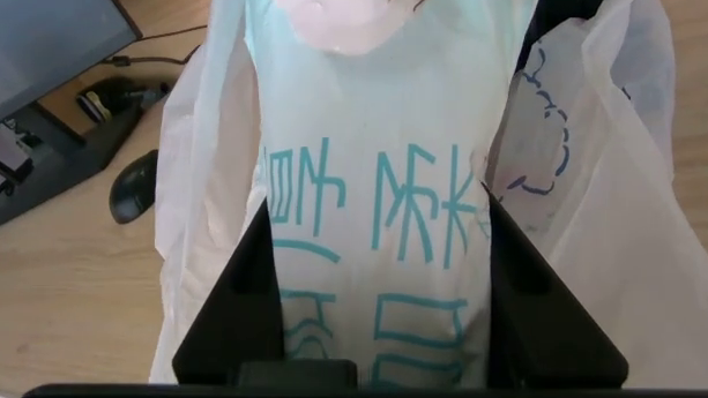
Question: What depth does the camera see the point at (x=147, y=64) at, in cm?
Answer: 61.9 cm.

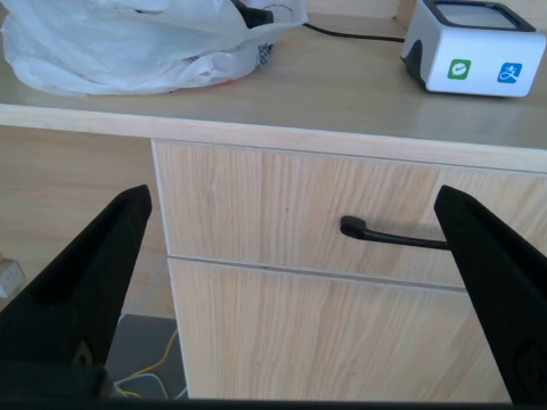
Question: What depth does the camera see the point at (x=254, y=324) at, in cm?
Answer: 43.5 cm.

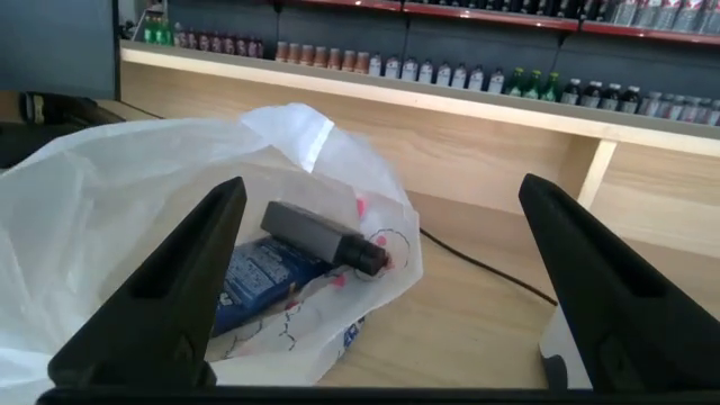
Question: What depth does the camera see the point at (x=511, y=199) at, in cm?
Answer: 56.8 cm.

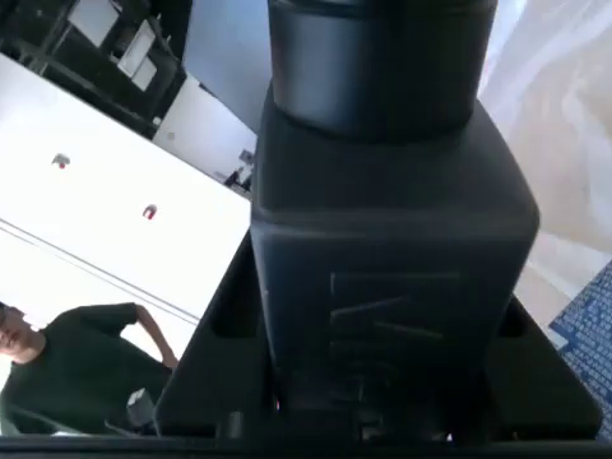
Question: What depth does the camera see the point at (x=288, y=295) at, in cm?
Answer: 6.5 cm.

